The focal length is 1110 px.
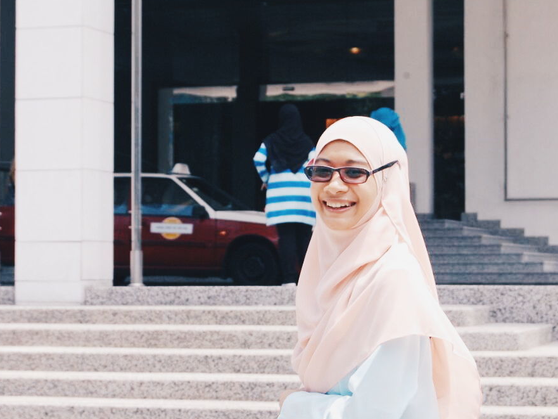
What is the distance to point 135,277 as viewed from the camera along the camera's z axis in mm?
10448

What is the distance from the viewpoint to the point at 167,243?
529 inches

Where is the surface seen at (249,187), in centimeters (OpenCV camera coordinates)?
(-61, -45, 2258)

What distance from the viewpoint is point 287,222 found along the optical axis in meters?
9.75

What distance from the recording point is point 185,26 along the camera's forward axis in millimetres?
22707

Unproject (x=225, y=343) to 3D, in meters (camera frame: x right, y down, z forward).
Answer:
(-0.42, 1.05, 8.67)

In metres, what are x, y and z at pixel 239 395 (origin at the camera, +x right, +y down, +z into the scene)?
(-0.28, 1.32, 7.87)

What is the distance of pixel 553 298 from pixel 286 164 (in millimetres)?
2581

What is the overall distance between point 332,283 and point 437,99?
52.5 ft

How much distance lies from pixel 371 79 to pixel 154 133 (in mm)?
4909

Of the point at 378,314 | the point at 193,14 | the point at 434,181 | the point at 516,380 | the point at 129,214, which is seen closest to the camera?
the point at 378,314

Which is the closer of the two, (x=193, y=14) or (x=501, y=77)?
(x=501, y=77)

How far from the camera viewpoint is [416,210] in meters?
15.4

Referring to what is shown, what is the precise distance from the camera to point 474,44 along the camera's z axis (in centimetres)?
1550

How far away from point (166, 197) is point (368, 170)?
11.4 m

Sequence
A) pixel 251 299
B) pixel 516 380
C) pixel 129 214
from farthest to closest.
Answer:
pixel 129 214 > pixel 251 299 > pixel 516 380

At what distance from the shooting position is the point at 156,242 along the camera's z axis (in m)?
13.5

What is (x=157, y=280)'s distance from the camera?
14.3 meters

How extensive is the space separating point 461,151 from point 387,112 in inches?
294

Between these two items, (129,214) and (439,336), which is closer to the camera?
(439,336)

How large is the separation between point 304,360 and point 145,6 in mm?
20809

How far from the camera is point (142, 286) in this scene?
10.2 meters

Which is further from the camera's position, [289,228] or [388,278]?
[289,228]
